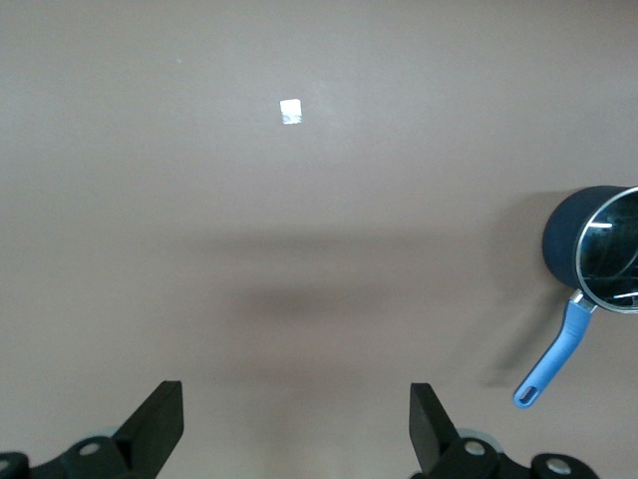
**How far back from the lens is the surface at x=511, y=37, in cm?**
50.7 centimeters

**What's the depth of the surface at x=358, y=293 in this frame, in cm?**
59.1 centimeters

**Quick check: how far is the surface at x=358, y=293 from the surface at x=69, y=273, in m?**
0.439 meters

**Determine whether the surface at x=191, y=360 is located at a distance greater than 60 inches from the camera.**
No

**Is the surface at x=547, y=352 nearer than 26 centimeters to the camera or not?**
No

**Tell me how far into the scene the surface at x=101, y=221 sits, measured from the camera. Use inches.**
22.1 inches

